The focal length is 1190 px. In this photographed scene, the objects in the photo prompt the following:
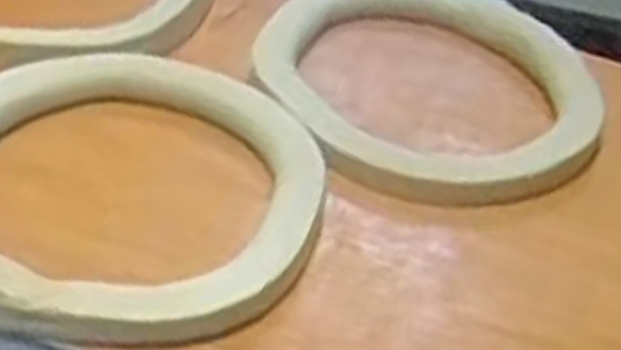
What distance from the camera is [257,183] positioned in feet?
2.318

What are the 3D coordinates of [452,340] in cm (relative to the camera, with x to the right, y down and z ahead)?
(7.5, 8.7, 62.1)

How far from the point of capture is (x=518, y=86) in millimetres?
795

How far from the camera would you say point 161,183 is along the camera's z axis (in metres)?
0.717

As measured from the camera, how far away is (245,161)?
723 mm

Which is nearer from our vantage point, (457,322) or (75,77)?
(457,322)

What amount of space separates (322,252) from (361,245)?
2.6cm

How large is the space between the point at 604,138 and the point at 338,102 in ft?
0.571

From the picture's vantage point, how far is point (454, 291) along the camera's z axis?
64.8 cm

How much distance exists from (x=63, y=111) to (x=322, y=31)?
19.1 cm

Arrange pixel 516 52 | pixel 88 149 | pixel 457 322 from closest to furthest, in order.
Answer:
pixel 457 322, pixel 88 149, pixel 516 52

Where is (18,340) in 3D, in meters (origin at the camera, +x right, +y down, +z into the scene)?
(-0.145, 0.082, 0.595)

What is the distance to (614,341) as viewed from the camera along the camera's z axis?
2.066ft

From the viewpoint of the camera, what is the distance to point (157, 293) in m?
0.612

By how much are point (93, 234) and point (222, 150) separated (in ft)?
0.331

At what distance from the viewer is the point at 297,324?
615 millimetres

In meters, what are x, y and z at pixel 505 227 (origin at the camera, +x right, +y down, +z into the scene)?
(0.115, 0.031, 0.693)

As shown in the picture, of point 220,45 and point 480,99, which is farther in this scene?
point 220,45

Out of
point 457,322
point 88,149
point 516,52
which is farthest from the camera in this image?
point 516,52

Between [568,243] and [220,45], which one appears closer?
[568,243]

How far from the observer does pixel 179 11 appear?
862 millimetres

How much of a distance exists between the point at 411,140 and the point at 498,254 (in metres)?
0.113

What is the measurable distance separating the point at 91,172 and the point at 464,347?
0.247m
